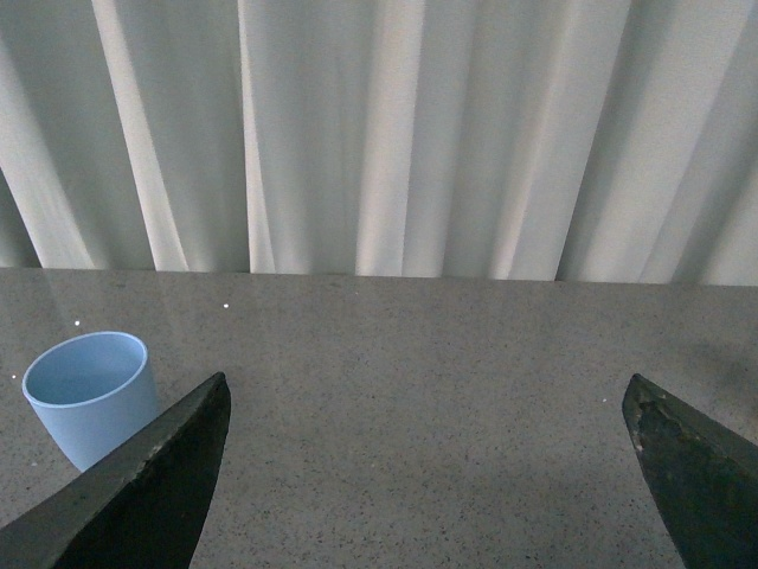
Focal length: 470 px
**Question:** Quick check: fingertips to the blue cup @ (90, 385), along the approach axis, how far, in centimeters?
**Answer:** 21.0

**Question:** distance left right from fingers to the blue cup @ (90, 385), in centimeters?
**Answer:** left 23.9

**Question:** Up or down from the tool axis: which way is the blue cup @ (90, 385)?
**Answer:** down

